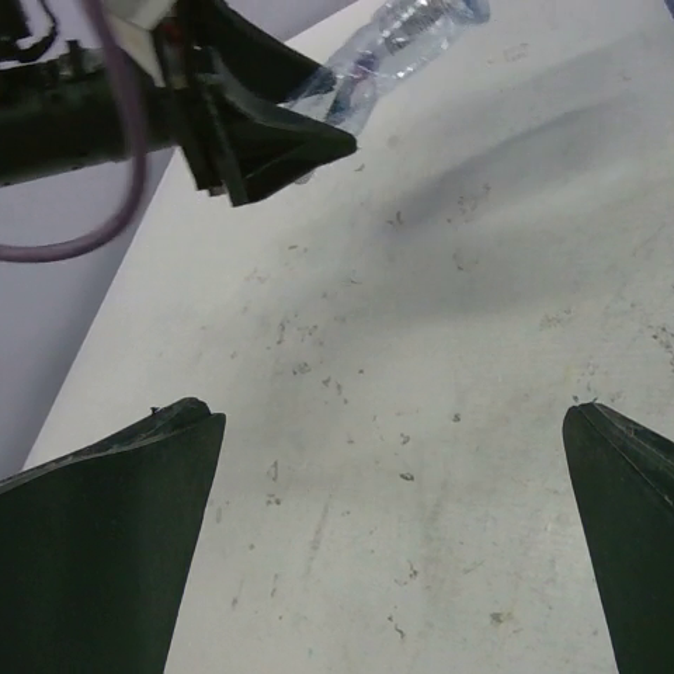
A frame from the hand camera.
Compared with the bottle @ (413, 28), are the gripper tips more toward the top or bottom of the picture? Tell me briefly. The gripper tips are nearer the bottom of the picture than the bottle @ (413, 28).
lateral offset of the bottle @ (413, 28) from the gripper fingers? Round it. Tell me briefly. 1 centimetre to the right, roughly.
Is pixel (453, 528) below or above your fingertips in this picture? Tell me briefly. In the picture, pixel (453, 528) is below the fingertips.
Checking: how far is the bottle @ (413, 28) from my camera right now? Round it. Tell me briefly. I'd say 33 centimetres.
